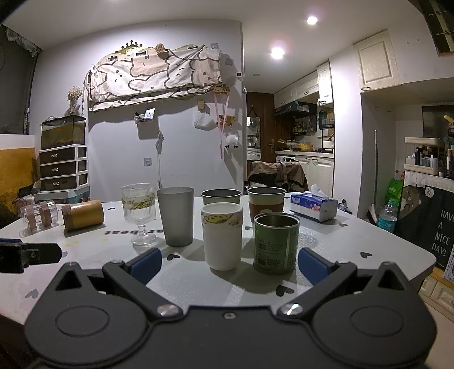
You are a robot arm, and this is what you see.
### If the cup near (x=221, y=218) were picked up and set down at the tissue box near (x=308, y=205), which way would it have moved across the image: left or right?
right

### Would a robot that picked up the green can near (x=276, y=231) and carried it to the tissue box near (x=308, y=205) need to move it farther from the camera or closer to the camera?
farther

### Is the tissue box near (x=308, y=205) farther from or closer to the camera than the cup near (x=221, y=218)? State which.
farther

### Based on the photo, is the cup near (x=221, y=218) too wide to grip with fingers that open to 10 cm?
no

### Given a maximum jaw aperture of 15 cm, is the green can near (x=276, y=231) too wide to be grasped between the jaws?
no

